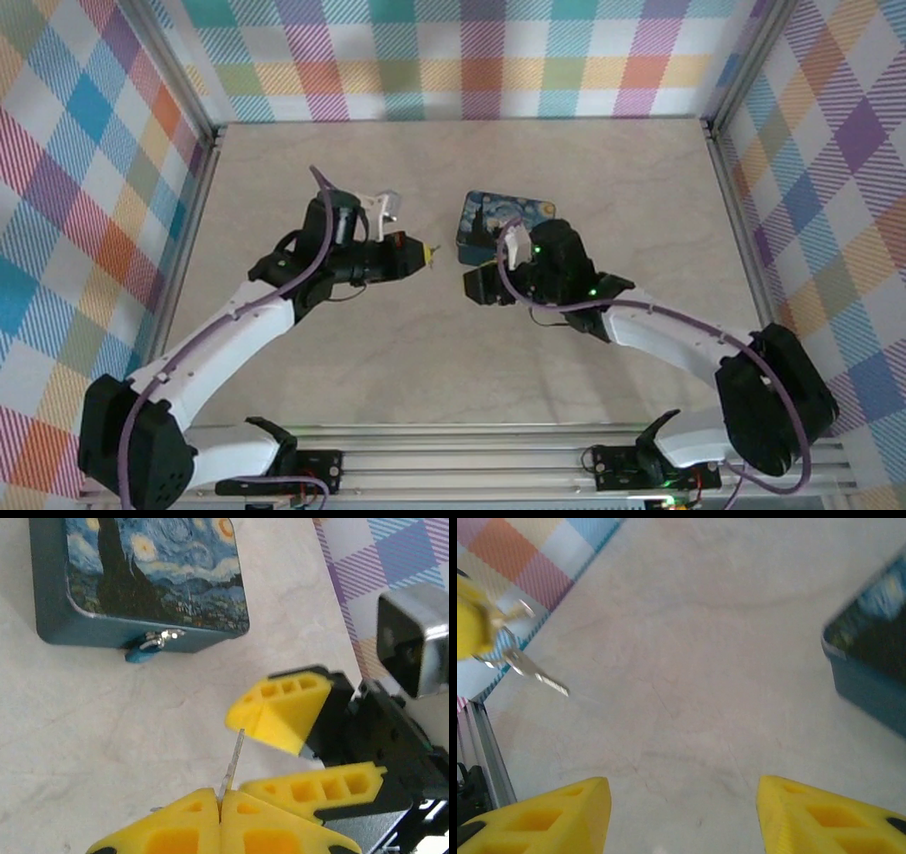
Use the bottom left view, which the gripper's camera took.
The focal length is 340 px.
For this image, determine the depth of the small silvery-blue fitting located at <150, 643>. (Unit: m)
0.286m.

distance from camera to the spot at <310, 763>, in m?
0.486m.

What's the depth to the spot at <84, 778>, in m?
0.265m.

